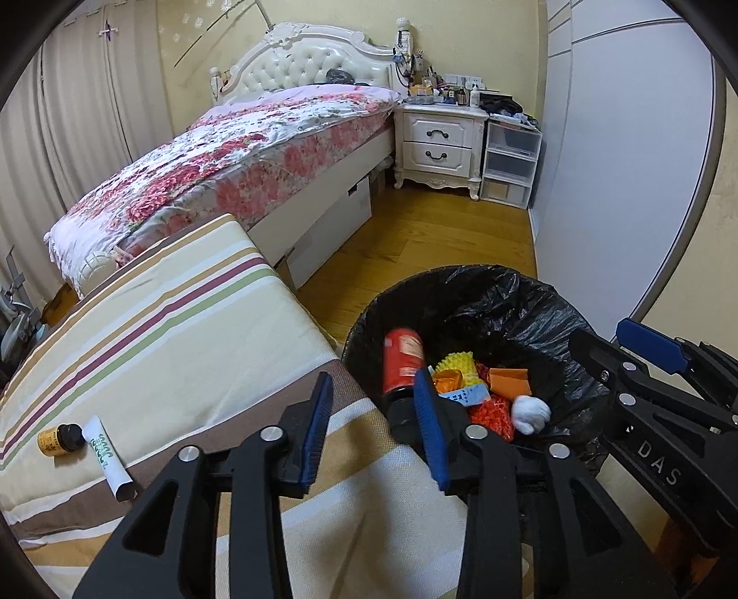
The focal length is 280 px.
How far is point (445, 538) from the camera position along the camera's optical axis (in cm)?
9.2

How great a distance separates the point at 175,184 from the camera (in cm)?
48.1

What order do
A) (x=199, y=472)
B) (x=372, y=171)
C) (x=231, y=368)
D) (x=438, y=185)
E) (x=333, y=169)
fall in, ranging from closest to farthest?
(x=199, y=472) → (x=231, y=368) → (x=333, y=169) → (x=372, y=171) → (x=438, y=185)

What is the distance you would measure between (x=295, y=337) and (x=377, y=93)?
1.53 m

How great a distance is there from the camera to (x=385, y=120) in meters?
1.29

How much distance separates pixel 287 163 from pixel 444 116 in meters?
1.03

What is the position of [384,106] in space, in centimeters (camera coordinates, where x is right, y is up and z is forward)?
(5.9, 103.4, 117.0)

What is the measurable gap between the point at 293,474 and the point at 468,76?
2119mm

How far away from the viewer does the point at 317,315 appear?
3.404ft

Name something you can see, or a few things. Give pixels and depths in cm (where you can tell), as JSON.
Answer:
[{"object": "white box", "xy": [332, 240], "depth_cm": 121.7}, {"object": "wooden floor", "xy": [438, 231], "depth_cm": 135.4}, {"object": "red can", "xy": [404, 364]}, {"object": "small brown bottle", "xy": [58, 440]}, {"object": "blurred white paper wad", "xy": [531, 413], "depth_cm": 23.9}, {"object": "wardrobe door", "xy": [623, 184]}]

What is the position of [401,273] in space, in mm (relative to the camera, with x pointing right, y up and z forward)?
(120, 150, 1163)

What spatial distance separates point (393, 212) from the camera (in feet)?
4.90

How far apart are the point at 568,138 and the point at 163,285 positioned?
125.5 cm

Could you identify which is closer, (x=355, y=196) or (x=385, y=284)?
(x=385, y=284)

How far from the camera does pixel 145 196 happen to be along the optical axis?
44.3 centimetres

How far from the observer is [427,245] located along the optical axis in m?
1.28

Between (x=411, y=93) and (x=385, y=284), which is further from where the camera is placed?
(x=411, y=93)

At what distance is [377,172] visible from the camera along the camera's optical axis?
4.818 ft
